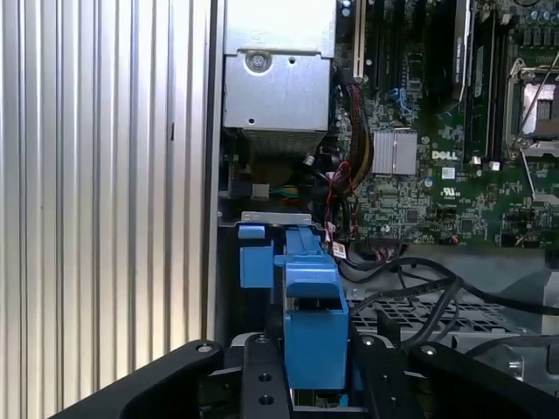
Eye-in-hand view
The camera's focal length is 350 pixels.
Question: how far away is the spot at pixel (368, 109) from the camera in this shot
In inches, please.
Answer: About 13.6 in.

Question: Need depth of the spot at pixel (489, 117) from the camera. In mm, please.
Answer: About 342 mm.

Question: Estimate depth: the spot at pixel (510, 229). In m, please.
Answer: About 0.359 m.

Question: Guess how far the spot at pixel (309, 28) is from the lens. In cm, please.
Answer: About 20.4 cm.

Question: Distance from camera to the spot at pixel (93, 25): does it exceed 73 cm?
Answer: No.

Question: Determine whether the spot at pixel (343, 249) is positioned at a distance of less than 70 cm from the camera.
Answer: Yes.

